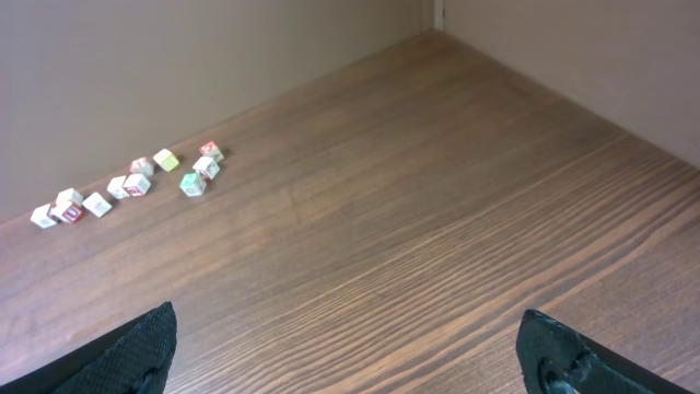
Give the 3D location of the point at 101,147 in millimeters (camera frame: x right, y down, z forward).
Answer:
(-503, -100, 721)

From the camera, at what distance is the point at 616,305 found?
14.59 inches

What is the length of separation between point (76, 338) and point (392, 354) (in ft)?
1.476

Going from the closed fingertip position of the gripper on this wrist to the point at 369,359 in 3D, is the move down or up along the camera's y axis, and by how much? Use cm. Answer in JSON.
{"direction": "down", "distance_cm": 14.7}

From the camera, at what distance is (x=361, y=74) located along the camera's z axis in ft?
2.563

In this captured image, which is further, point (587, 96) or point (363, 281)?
point (587, 96)

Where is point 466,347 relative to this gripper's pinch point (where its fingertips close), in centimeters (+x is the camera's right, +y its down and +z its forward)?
(12.8, 12.7, 28.3)

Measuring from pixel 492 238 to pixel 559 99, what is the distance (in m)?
0.308

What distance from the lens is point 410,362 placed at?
0.381 metres

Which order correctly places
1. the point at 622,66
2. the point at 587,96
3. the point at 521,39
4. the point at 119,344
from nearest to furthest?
the point at 119,344
the point at 622,66
the point at 587,96
the point at 521,39

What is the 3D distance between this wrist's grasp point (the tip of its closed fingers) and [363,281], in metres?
0.369

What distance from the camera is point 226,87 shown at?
74.4 centimetres

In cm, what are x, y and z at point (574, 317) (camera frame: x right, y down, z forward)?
(24.1, 12.9, 37.2)

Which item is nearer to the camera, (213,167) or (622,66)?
(622,66)

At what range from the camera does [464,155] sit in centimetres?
55.7

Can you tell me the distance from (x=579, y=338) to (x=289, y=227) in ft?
1.606

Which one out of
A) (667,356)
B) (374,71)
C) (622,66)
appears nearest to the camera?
(667,356)

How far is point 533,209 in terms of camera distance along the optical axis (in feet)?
1.535

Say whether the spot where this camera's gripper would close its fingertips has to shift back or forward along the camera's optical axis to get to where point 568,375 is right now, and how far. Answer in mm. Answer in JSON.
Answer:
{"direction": "back", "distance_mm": 21}

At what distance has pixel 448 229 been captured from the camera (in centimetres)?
47.7

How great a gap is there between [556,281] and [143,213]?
65.7cm

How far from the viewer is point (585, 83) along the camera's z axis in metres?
0.557

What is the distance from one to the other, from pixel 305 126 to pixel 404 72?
24.1 cm

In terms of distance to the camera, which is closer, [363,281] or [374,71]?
[363,281]

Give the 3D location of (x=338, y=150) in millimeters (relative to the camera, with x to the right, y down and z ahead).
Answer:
(-15, -81, 633)

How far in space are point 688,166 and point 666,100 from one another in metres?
0.092

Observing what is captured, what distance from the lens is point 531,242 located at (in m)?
0.439
